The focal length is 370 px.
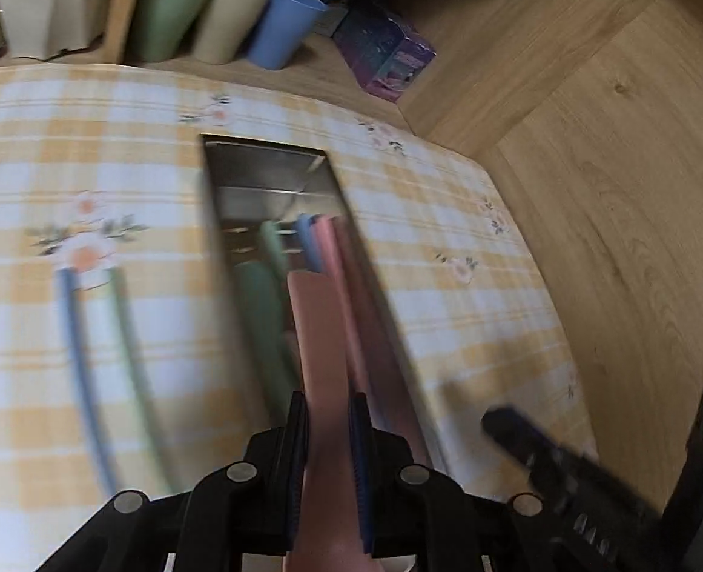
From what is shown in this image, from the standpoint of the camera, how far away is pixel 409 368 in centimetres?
20.2

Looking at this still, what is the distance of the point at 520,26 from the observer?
35.1 cm

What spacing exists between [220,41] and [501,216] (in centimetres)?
42.5

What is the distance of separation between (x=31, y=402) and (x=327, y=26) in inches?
26.78

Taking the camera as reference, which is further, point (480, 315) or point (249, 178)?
point (480, 315)

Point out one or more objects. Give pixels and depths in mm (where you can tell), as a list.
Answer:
- wooden wall (662, 206)
- steel tray (268, 170): 249 mm
- green stick (126, 348): 160 mm
- purple box (383, 55): 467 mm
- blue stick (78, 340): 146 mm
- pink spoon (323, 363): 122 mm

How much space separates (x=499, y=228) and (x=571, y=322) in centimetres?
16.3

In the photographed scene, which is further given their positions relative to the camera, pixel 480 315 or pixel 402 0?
pixel 402 0

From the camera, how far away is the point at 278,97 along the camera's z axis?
0.34 metres

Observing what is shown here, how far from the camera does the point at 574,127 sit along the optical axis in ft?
1.40

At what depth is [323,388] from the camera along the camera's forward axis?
0.12m

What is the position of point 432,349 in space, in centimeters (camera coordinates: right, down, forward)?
(6.3, 4.8, 28.2)

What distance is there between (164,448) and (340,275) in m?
0.14

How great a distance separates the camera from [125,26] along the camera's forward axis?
224 millimetres

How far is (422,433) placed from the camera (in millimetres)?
189

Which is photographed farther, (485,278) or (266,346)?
(485,278)

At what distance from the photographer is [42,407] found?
0.12 m

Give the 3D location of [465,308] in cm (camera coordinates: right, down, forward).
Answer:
(10.6, 1.9, 33.2)
